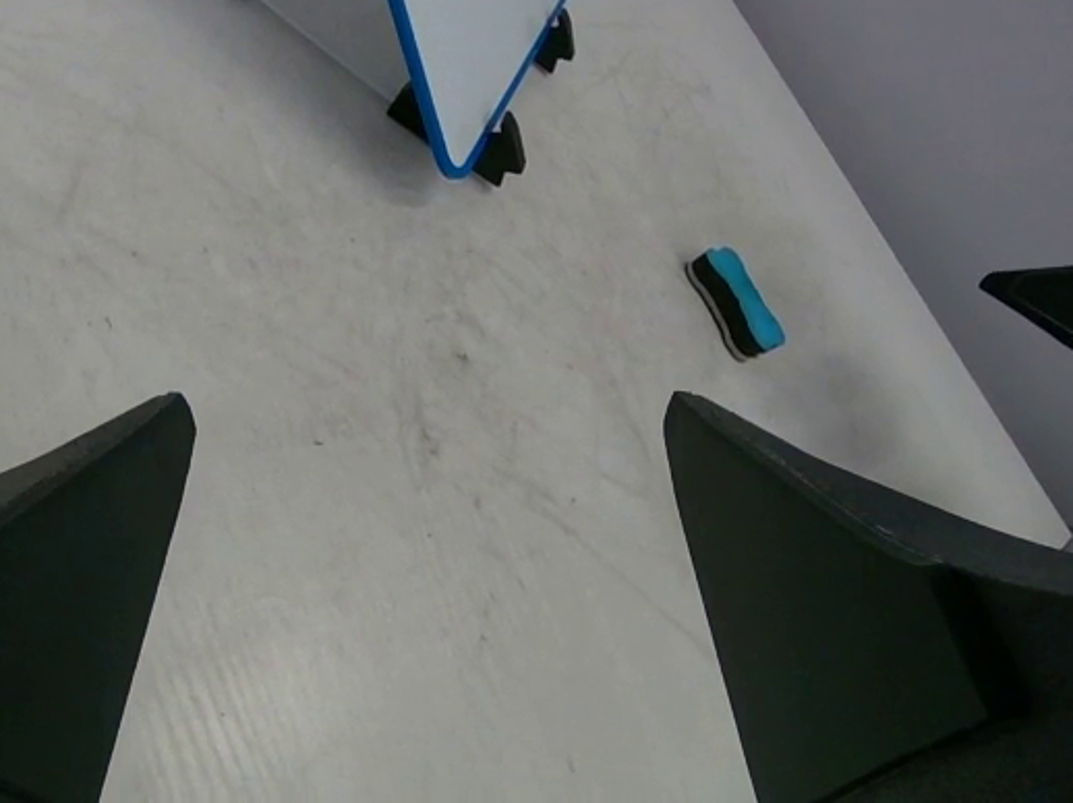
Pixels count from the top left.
Can you estimate how wide the eraser actually is (mm)? Roughly is fine. 32
What's the real length of the eraser, longest dimension (mm)? Roughly is fine. 71
Distance of the eraser from the lens (mm)? Roughly is fine. 495
